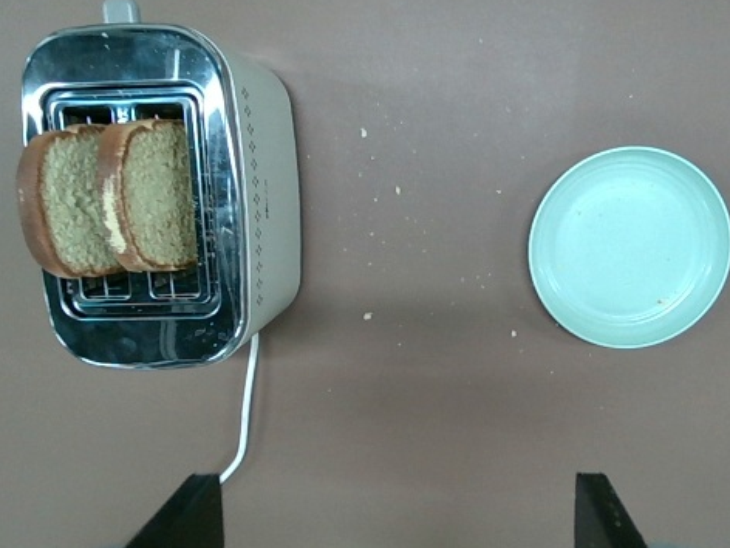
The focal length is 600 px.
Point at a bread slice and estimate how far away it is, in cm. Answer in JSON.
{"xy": [143, 163], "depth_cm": 39.8}
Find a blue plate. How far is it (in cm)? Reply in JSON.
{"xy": [630, 236], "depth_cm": 59.6}
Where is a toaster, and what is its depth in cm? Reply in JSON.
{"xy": [121, 70], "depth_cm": 41.1}
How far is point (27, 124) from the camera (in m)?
0.421
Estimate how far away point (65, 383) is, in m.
0.638
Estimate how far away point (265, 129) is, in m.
0.488
